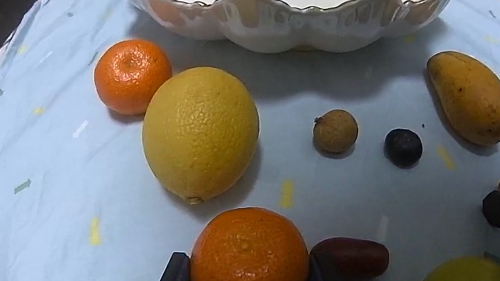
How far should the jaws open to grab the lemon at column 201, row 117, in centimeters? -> About 5.1cm.
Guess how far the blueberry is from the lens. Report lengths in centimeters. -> About 15.3cm.
